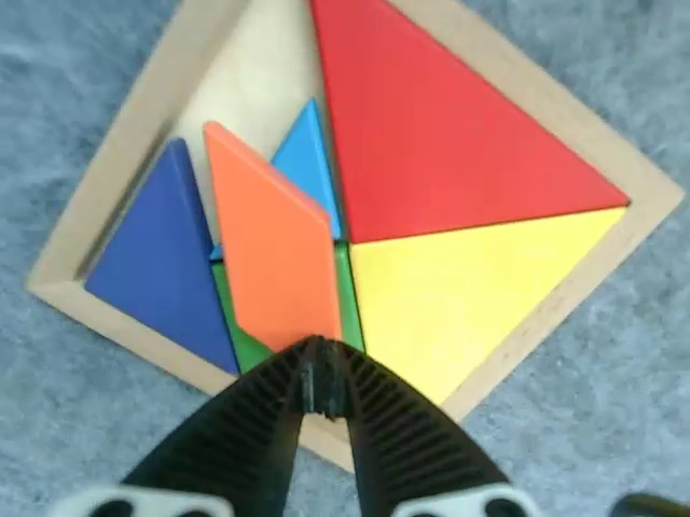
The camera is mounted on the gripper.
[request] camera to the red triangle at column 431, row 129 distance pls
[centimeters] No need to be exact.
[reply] Estimated at 11 centimeters.
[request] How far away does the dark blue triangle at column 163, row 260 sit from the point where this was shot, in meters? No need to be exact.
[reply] About 0.12 meters from the camera.
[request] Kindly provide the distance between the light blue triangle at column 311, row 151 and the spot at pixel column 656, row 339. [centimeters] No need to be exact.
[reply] About 11 centimeters, straight-line.
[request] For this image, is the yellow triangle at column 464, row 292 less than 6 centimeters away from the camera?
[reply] Nope.
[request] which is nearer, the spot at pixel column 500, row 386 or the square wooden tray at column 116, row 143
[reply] I'd say the square wooden tray at column 116, row 143.
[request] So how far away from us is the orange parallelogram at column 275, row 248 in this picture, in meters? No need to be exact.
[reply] It's about 0.12 meters away.
